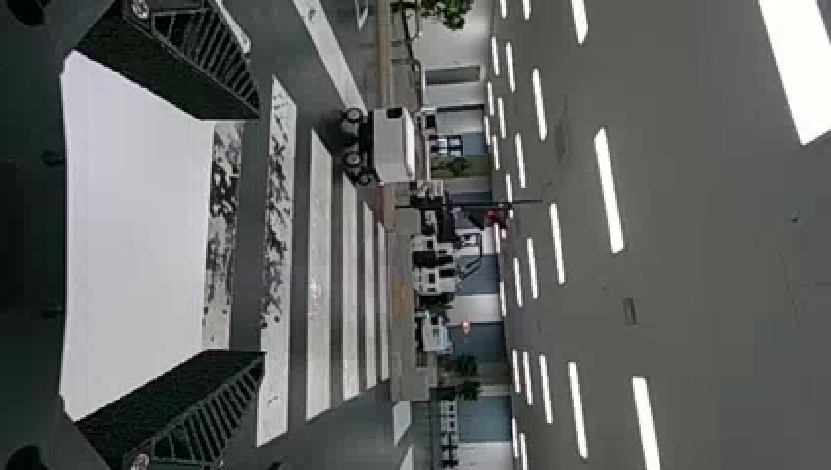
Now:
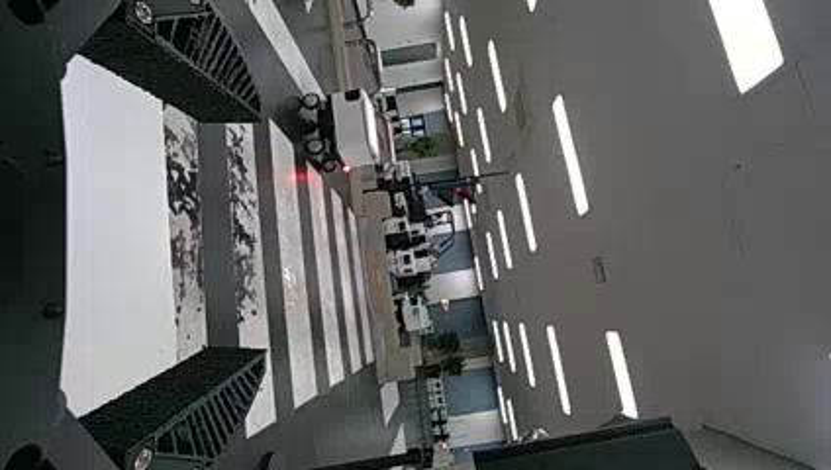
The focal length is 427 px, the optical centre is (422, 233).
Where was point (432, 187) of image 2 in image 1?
[463, 208]
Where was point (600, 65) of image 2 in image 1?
[648, 102]
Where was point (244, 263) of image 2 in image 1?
[272, 269]
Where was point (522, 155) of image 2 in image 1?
[558, 185]
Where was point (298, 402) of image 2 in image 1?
[311, 414]
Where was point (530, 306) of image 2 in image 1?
[553, 339]
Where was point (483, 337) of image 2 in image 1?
[501, 365]
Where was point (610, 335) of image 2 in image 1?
[637, 381]
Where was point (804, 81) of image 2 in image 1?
out of view
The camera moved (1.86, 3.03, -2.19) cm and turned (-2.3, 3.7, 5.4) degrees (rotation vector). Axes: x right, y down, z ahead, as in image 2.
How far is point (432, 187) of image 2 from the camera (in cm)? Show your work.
In image 1: (463, 208)
Lens distortion: small
Without the rotation = (463, 208) rotated by (2.3, -3.7, -5.4) degrees = (432, 188)
Shift in y = 188 - 187 = 1 px, too small to triangulate
Estimated depth ~ 683.9 cm
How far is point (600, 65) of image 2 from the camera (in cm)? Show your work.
In image 1: (648, 102)
Lens distortion: small
Without the rotation = (648, 102) rotated by (2.3, -3.7, -5.4) degrees = (603, 68)
Shift in x = 603 - 600 = 3 px, too small to triangulate
Estimated depth ~ 344.0 cm
